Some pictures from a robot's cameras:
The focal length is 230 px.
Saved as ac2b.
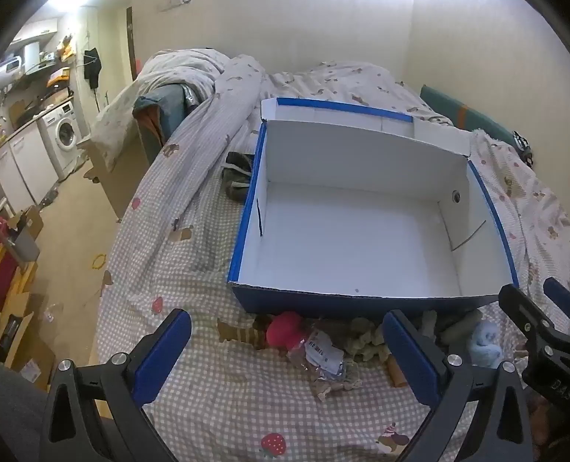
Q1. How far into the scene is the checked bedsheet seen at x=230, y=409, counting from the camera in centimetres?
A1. Roughly 16.0cm.

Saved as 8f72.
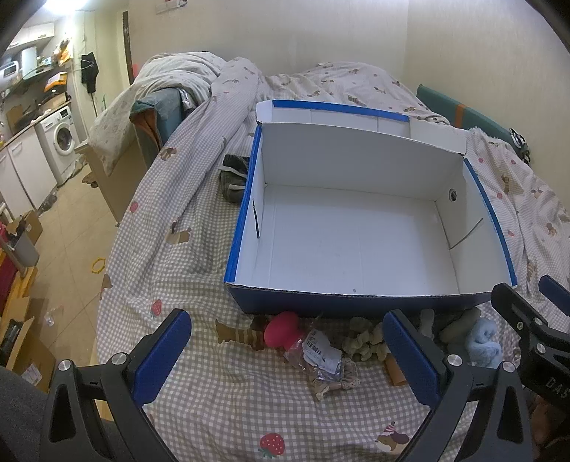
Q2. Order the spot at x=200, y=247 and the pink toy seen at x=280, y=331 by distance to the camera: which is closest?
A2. The pink toy seen at x=280, y=331.

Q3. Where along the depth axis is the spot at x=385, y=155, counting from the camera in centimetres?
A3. Roughly 31.2cm.

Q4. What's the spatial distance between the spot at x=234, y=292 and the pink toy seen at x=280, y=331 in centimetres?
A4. Roughly 6.8cm.

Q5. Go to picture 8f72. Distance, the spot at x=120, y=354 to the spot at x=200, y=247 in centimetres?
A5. Roughly 28.5cm.

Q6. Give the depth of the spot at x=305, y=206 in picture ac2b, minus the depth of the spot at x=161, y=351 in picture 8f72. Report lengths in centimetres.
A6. 28.7cm.

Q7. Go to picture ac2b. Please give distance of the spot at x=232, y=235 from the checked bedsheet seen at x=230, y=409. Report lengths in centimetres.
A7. Roughly 25.2cm.

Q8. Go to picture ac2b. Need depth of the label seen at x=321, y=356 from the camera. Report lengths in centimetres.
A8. Roughly 20.4cm.

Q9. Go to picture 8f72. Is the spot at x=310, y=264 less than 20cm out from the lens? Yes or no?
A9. No.

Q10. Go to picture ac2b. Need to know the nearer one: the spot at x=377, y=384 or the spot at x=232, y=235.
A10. The spot at x=377, y=384.

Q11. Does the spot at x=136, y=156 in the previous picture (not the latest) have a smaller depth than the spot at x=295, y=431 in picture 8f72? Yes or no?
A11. No.

